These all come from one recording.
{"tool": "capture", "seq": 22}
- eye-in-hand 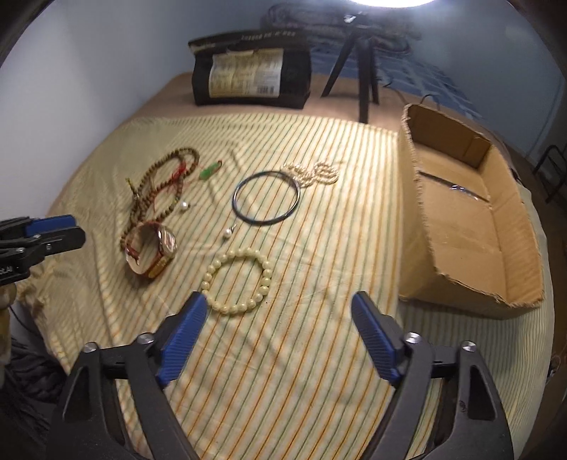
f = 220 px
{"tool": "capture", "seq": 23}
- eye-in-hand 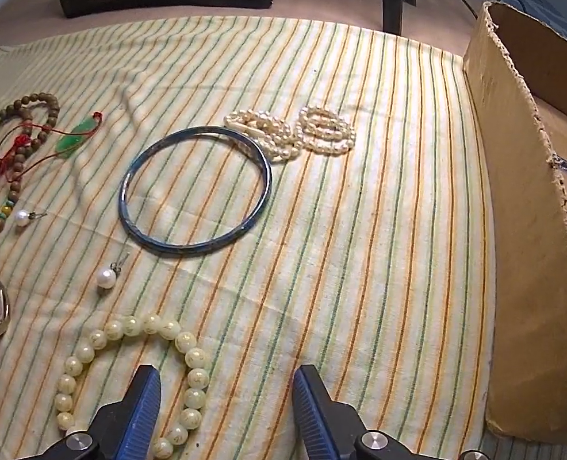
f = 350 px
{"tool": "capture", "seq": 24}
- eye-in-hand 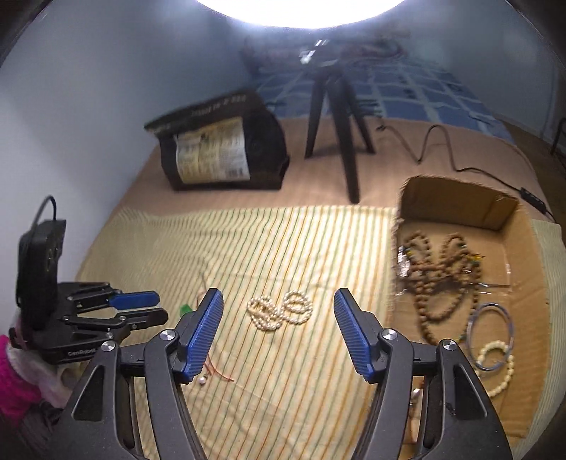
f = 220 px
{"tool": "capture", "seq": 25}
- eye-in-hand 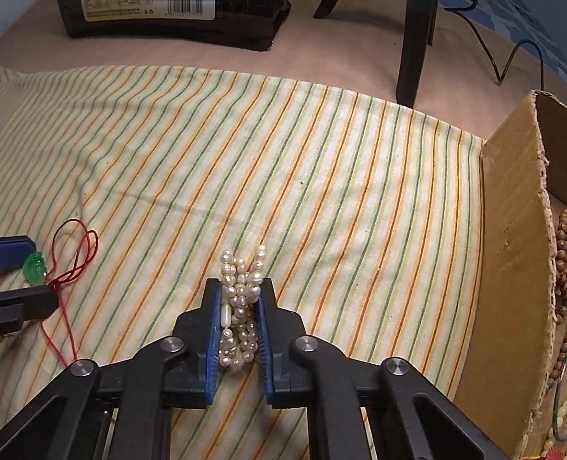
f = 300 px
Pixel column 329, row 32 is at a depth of 20.7 centimetres.
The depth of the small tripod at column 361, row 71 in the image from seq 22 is 25.2 centimetres.
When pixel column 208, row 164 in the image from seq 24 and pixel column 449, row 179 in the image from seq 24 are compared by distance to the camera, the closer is pixel column 449, row 179 in the image from seq 24.
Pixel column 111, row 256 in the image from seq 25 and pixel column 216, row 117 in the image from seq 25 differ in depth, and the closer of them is pixel column 111, row 256 in the image from seq 25.
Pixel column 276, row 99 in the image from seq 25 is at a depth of 16.1 centimetres.
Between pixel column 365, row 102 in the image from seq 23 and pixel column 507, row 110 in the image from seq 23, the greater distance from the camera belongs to pixel column 365, row 102 in the image from seq 23.
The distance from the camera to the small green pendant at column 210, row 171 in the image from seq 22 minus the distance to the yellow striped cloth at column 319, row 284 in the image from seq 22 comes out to 7.8 centimetres.
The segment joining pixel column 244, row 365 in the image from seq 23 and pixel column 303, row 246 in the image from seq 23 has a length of 5.3 centimetres.
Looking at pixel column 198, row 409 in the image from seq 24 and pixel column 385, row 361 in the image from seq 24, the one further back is pixel column 198, row 409 in the image from seq 24.
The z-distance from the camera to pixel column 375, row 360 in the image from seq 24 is 6.3 centimetres.
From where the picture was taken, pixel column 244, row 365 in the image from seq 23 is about 11.9 centimetres away.
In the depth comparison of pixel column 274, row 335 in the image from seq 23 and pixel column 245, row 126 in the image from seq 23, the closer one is pixel column 274, row 335 in the image from seq 23.
